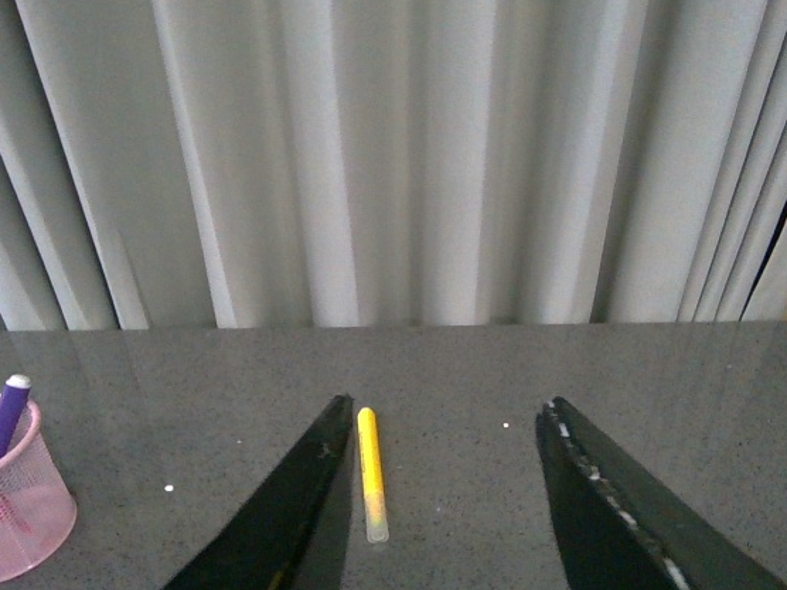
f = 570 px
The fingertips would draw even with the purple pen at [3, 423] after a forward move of 21 cm.
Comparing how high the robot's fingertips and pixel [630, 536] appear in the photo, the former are higher.
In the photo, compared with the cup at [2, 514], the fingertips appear higher.
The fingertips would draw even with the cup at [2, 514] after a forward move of 16 cm.
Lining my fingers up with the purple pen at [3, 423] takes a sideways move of 28 cm left.
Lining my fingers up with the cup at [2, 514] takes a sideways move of 26 cm left.
